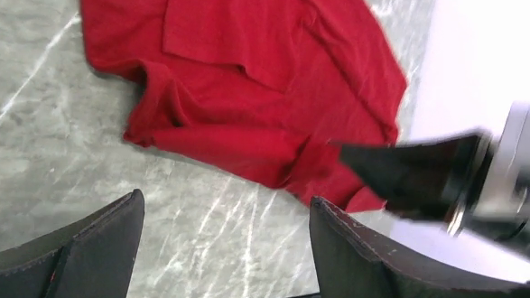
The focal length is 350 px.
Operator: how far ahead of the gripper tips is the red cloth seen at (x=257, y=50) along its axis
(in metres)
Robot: I'd say 0.241 m.
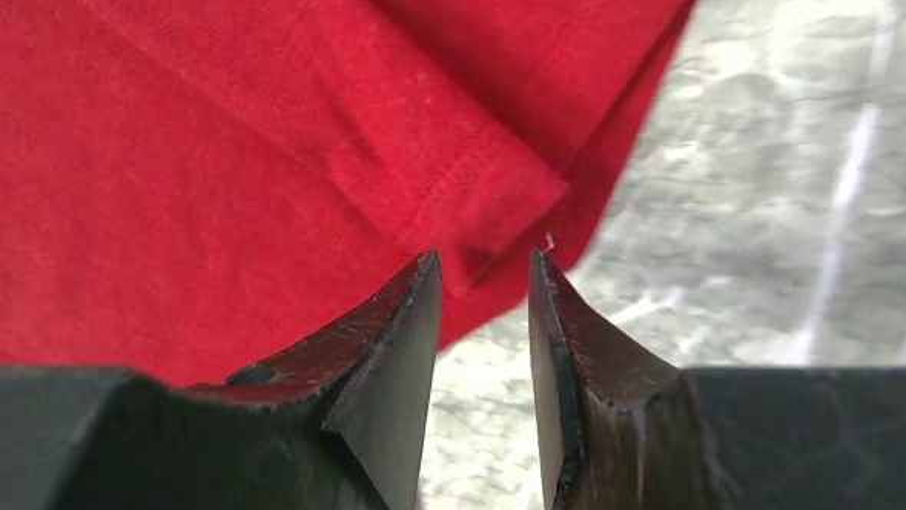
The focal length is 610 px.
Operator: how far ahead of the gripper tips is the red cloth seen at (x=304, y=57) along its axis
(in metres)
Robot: I'd say 0.054 m.
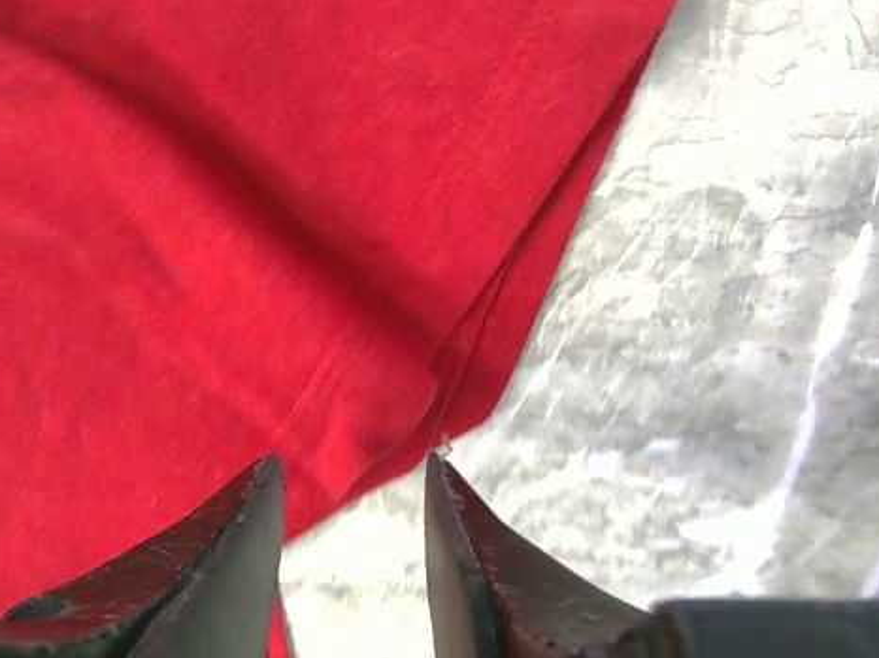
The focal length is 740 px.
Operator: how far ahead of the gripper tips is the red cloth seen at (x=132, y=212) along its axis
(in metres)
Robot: I'd say 0.070 m.
